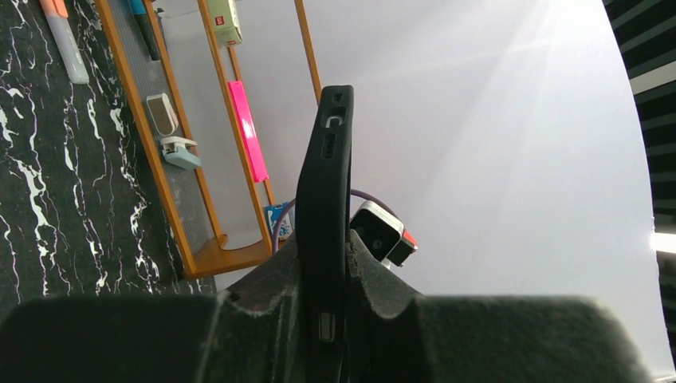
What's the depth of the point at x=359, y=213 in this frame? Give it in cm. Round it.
28
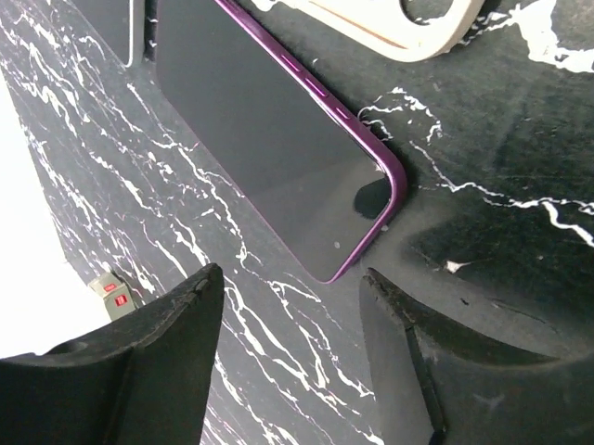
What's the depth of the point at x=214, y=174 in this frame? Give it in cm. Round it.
23
